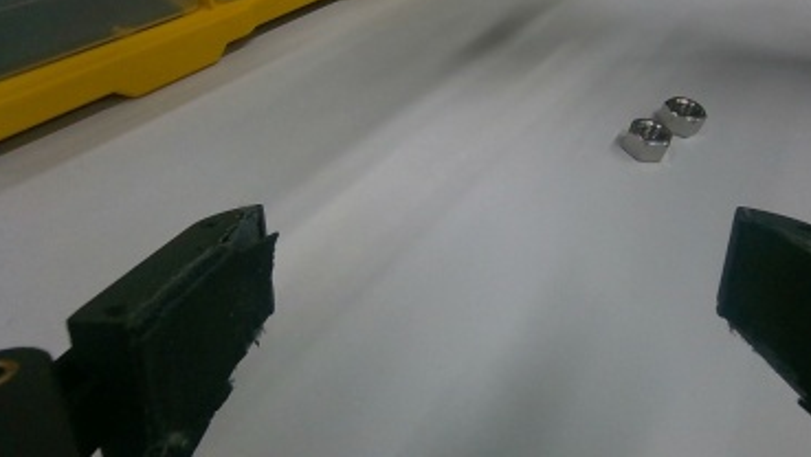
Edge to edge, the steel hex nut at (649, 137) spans 2.0 cm.
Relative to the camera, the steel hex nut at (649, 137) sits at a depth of 24.2 cm.
